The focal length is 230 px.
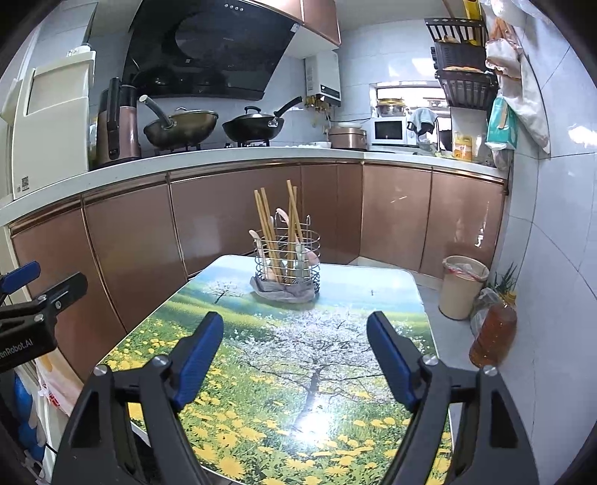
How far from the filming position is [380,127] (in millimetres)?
1587

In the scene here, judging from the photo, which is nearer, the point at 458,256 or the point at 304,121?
the point at 458,256

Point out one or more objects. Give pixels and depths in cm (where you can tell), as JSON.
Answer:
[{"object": "crumpled grey cloth", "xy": [283, 291], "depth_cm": 47.1}, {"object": "wire utensil holder", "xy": [286, 262]}]

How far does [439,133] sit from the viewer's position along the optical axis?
123.6 centimetres

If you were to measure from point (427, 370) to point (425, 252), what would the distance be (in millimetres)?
1352

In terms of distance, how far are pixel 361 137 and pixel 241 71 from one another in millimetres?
1023

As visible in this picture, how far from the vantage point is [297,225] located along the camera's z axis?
47.0cm

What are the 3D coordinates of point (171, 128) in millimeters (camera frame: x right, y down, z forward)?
(-440, -437, 639)

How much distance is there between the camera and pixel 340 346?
0.358 meters

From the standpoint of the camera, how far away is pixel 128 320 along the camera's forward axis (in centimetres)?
52.1

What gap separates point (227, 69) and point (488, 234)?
163.7 centimetres

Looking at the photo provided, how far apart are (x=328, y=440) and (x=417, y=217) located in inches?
49.27

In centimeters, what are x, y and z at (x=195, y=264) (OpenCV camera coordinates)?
(-31.6, 4.2, 67.2)

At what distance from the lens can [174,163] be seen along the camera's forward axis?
1.743ft

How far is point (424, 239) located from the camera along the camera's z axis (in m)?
1.190

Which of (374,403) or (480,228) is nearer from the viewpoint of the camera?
(374,403)

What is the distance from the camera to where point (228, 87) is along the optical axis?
3.305 ft

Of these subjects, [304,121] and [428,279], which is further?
[304,121]
